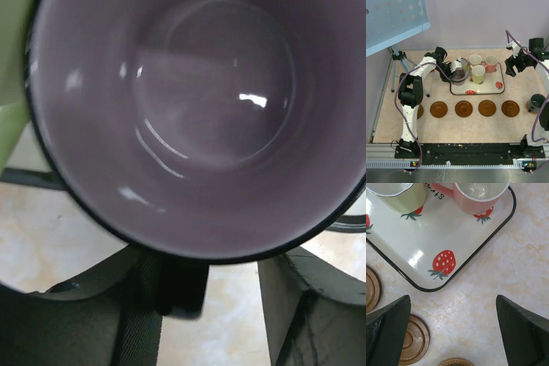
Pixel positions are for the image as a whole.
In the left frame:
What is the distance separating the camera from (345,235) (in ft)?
0.581

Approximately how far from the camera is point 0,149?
134 millimetres

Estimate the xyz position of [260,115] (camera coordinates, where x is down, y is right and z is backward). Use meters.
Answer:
(-0.030, 0.034, -0.143)

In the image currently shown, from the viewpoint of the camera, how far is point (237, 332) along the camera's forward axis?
0.203 metres

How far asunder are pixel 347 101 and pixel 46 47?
0.264ft

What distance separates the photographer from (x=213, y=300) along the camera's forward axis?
197 mm

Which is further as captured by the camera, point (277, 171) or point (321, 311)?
point (277, 171)

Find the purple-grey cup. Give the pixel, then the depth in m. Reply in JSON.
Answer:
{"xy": [213, 115], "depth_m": 0.148}

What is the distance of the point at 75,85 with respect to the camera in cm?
10.0

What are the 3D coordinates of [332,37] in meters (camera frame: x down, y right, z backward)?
(-0.043, 0.043, -0.092)

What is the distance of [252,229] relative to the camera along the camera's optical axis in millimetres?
93

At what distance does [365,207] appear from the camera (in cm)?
16.2

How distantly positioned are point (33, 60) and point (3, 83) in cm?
1.2

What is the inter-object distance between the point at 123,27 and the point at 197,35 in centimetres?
3.7

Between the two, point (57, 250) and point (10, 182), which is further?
point (57, 250)

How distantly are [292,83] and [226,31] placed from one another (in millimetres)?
36

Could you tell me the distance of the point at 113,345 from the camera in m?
0.068

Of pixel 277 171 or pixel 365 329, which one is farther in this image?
pixel 277 171
